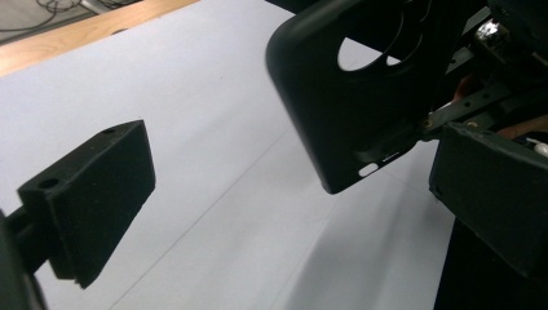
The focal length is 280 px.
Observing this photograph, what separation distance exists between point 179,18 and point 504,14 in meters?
0.442

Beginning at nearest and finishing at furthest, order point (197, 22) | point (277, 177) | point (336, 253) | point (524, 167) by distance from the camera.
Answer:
point (524, 167) → point (336, 253) → point (277, 177) → point (197, 22)

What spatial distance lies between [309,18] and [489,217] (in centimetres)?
9.2

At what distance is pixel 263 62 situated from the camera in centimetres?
41.7

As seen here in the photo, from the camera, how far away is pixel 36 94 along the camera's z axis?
31.4 centimetres

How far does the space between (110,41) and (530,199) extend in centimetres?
47.4

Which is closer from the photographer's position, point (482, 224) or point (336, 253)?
point (482, 224)

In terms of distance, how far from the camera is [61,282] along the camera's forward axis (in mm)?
204

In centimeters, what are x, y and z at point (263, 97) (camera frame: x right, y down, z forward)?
(-1.3, -7.5, 36.7)

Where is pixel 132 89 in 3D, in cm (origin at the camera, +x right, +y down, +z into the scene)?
(-17.1, -7.9, 34.1)

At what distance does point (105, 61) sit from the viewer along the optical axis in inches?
14.48

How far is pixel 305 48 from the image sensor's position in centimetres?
11.7

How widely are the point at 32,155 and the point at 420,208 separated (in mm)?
388

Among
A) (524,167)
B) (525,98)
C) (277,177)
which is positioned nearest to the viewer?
(524,167)

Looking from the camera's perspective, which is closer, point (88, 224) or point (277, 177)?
point (88, 224)

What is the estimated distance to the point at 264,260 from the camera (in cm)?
23.4

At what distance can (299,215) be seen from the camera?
0.266 metres

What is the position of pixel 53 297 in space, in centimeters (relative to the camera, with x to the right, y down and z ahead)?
(-15.5, 10.1, 19.6)

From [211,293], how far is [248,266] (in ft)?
0.115

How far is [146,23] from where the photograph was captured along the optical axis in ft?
1.439

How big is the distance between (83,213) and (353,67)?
1.470ft

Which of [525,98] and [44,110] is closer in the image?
[525,98]

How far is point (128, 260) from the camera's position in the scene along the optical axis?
21.9 cm
